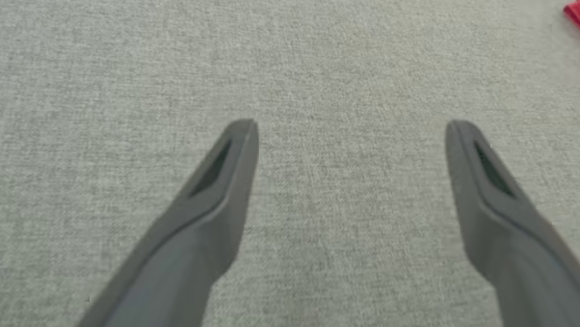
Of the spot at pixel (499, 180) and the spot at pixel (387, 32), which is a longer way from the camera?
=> The spot at pixel (387, 32).
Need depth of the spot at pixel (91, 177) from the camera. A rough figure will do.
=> 15 centimeters.
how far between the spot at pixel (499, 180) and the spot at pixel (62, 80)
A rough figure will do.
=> 14 centimeters.
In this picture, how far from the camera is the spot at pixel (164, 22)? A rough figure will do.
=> 19 centimeters.
